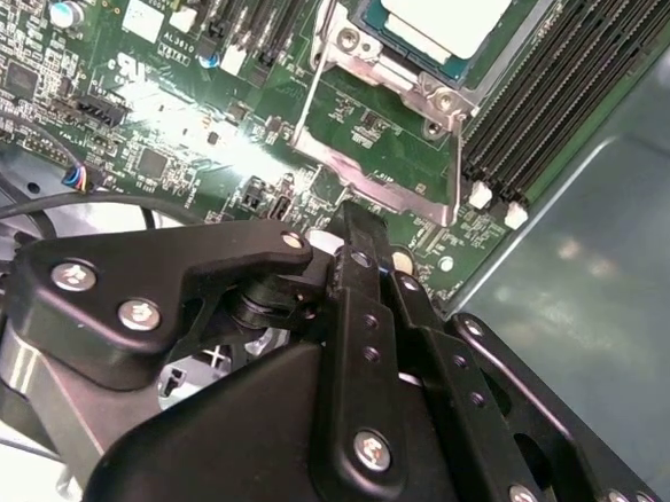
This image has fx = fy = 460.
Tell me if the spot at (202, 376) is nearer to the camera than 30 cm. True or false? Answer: True
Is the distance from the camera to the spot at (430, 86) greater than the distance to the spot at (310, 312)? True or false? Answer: True
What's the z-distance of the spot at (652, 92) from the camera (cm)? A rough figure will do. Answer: About 19 cm
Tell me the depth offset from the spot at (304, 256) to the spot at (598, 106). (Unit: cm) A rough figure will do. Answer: About 8 cm
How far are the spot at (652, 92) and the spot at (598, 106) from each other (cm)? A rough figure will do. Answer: About 2 cm
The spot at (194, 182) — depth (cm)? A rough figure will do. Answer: About 21 cm
